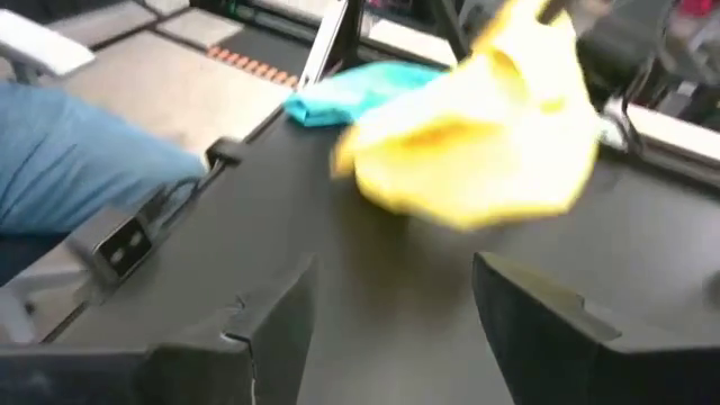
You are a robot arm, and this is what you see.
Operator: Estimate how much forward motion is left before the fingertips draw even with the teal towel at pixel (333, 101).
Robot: About 36.5 centimeters.
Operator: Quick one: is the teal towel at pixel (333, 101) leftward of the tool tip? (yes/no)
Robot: Yes.
